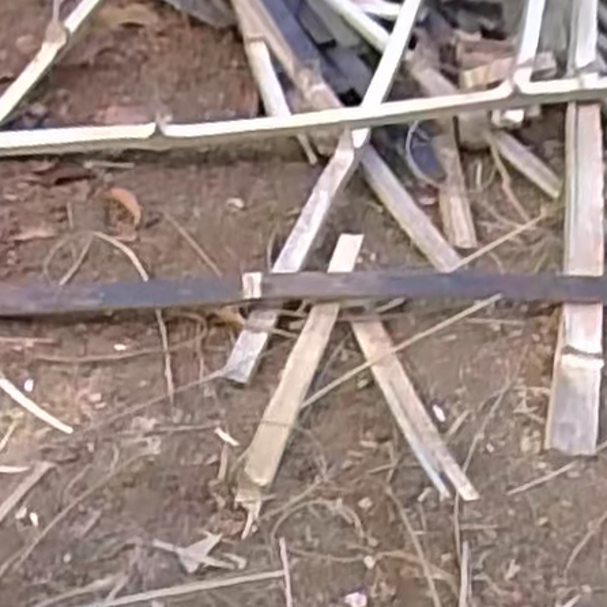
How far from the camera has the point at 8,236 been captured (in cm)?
97.9

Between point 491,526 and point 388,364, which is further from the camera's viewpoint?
point 388,364

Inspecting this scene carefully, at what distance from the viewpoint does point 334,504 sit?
0.726 m

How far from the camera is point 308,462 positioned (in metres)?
0.762

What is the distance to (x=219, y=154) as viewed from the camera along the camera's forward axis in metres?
1.108

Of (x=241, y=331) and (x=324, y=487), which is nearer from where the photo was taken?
(x=324, y=487)

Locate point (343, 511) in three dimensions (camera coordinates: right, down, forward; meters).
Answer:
(0.032, 0.165, 0.722)

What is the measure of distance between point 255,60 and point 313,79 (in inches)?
3.72

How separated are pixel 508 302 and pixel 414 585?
35.0 cm

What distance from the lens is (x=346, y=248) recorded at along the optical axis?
0.943 m

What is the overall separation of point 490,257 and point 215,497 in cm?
41.8

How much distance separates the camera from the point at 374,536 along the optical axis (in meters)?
0.708

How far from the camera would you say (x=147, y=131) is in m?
1.073

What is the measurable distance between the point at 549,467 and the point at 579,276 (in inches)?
8.69

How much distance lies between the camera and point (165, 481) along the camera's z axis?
29.14 inches

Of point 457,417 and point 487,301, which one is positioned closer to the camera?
point 457,417

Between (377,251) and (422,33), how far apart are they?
0.371 metres

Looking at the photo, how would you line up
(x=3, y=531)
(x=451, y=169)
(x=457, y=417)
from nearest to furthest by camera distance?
(x=3, y=531)
(x=457, y=417)
(x=451, y=169)

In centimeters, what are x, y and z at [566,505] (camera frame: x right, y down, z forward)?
(21.6, 16.6, 74.3)

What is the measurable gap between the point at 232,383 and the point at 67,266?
0.241 metres

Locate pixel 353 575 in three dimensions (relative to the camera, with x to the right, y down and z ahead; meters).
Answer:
(0.037, 0.205, 0.682)

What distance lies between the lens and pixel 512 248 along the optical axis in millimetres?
979

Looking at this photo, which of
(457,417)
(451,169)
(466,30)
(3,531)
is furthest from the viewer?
(466,30)
